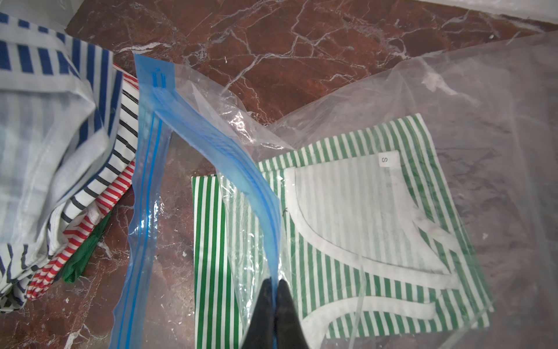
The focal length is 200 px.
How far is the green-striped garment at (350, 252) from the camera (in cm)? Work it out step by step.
Real span ≈ 18.2 cm
Edge pixels: (284, 276), (457, 214)
Span in pixels = √((457 − 284)² + (276 − 214)²) = 184 px
Depth = focal length × real span / span in pixels = 200 × 18.2 / 184 = 19.8 cm
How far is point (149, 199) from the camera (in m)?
0.282
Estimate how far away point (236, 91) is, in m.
0.292
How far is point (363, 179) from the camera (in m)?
0.212
